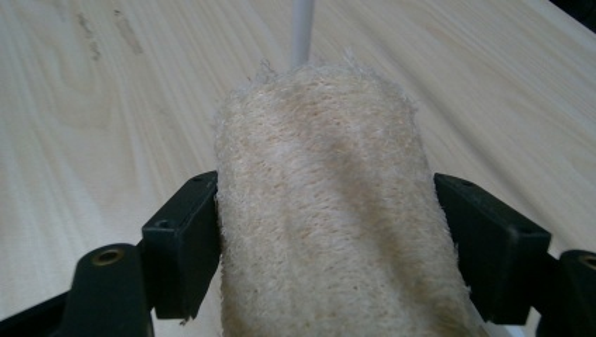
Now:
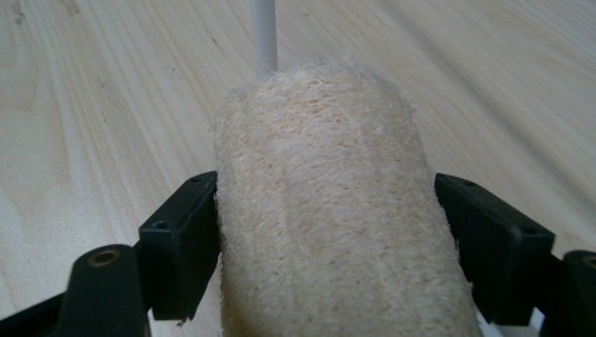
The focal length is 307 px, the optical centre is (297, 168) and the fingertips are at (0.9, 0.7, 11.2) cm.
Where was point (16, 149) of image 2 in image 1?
[96, 160]
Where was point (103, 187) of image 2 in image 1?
[163, 192]
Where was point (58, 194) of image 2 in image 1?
[129, 197]
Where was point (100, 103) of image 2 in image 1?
[159, 125]
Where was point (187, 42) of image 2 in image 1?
[227, 79]
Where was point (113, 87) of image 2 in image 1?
[169, 113]
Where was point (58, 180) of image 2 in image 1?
[128, 186]
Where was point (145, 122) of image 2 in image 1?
[194, 142]
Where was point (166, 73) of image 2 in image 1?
[211, 104]
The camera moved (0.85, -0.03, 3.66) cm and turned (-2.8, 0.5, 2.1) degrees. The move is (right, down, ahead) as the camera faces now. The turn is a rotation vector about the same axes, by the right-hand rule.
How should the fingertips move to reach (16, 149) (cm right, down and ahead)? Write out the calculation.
In image 1: (96, 160)
Lens distortion: small
With the camera's turn undone = (96, 160) rotated by (2.8, -0.5, -2.1) degrees = (91, 152)
Shift in x = 91 − 16 = 75 px
Pixels from centre = 91 − 297 = -206 px
Depth = (focal length × move right − pixels from centre × move ahead) ÷ shift = (307 × 0.85 − (-206) × 3.66) ÷ 75 = (260.95 − (-753.96)) ÷ 75 = 1014.91 ÷ 75 = 13.5 cm
Right of the camera ≈ -12.5 cm
Down from the camera ≈ -0.8 cm
Offset = (right, down, depth) − fingertips = (-12.5, -0.8, 13.5) − (0.9, 0.7, 11.2) = (-13.4, -1.5, 2.3) cm
Is that point where the fingertips would close? no
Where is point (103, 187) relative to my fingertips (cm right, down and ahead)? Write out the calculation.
In image 1: (163, 192)
Lens distortion: small
With the camera's turn undone = (163, 192) rotated by (2.8, -0.5, -2.1) degrees = (161, 182)
Shift in x = 161 − 103 = 58 px
Pixels from centre = 161 − 297 = -136 px
Depth = (focal length × move right − pixels from centre × move ahead) ÷ shift = (307 × 0.85 − (-136) × 3.66) ÷ 58 = (260.95 − (-497.76)) ÷ 58 = 758.71 ÷ 58 = 13.1 cm
Right of the camera = (x − centre x) × depth ÷ focal length = (103 − 297) × 13.1 ÷ 307 = -8.3 cm
Down from the camera = (y − centre y) × depth ÷ focal length = (187 − 168) × 13.1 ÷ 307 = 0.8 cm
Offset = (right, down, depth) − fingertips = (-8.3, 0.8, 13.1) − (0.9, 0.7, 11.2) = (-9.2, 0.1, 1.9) cm
Is that point where the fingertips would close? no
